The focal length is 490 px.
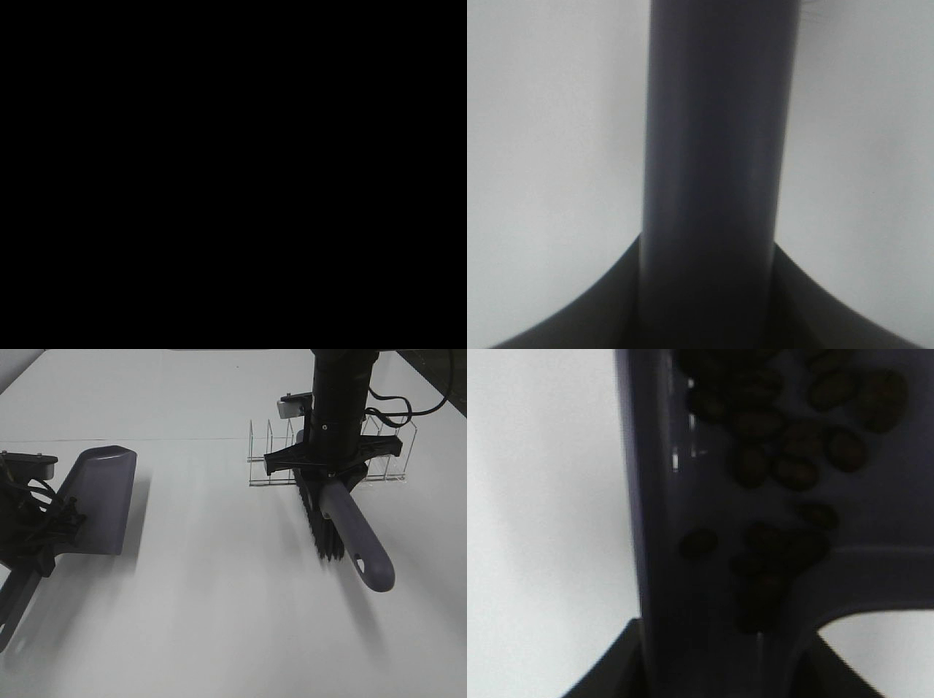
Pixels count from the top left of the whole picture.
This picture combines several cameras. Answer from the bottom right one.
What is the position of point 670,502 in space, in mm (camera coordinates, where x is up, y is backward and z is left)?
(5, -120, 7)

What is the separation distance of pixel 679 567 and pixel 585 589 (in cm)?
7.5

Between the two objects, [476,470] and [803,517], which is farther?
[476,470]

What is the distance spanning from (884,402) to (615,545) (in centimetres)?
10.6

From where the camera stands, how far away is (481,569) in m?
0.186

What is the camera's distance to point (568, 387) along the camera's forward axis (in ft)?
0.536

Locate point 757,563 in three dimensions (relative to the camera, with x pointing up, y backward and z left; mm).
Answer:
(-10, -122, -14)

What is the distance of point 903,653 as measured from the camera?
7.55 inches

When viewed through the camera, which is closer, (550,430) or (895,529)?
(895,529)

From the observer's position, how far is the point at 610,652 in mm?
99

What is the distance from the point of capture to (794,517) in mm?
119

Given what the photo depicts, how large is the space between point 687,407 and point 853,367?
3.8 cm

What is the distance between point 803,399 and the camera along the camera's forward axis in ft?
0.373

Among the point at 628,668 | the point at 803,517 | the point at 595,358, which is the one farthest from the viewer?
the point at 595,358

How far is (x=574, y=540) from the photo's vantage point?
0.593ft

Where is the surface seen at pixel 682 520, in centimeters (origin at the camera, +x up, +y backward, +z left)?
(0.1, -12.1, 0.4)

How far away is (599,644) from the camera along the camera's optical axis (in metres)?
0.194

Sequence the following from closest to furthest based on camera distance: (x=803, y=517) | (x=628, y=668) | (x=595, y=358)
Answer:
(x=628, y=668) < (x=803, y=517) < (x=595, y=358)

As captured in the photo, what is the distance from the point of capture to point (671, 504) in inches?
4.72

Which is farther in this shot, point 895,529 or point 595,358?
point 595,358

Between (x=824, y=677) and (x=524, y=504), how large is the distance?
12.7 centimetres

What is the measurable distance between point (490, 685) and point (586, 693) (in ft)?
0.465
